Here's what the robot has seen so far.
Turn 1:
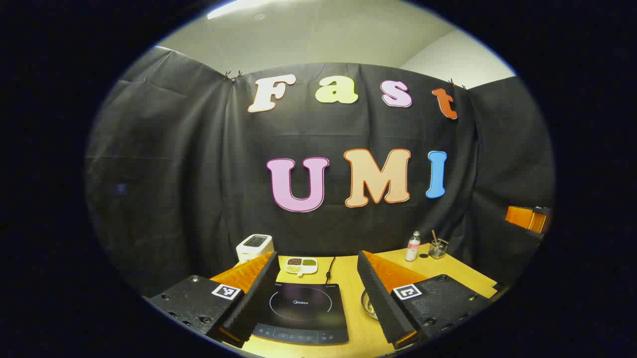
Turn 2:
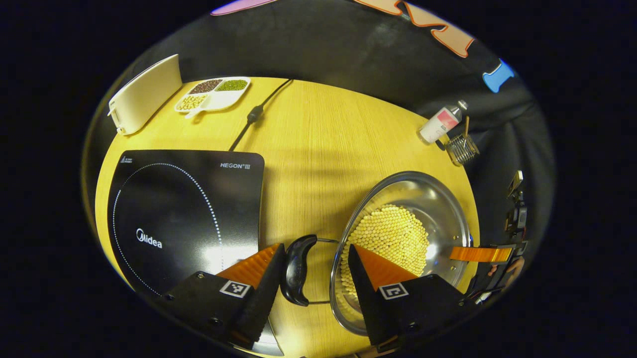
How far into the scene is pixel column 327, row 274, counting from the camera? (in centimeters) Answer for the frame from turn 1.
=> The depth is 55.7 cm.
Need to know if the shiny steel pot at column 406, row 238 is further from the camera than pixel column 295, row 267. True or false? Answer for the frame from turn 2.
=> True.
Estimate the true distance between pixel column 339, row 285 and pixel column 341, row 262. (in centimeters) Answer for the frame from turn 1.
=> Straight line: 19.0 cm.
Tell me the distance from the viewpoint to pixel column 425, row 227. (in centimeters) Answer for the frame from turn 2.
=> Around 22.3 cm.
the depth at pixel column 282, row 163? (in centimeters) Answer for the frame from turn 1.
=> 72.4 cm, roughly.
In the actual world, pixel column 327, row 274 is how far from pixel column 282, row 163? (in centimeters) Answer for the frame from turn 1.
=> Somewhere around 60.1 cm.
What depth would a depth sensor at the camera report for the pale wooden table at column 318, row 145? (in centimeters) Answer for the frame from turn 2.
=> The camera is 25.1 cm from the pale wooden table at column 318, row 145.
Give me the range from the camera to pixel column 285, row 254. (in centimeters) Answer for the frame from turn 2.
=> Somewhere near 12.7 cm.
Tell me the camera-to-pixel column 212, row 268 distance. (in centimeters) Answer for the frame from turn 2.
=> The depth is 10.4 cm.
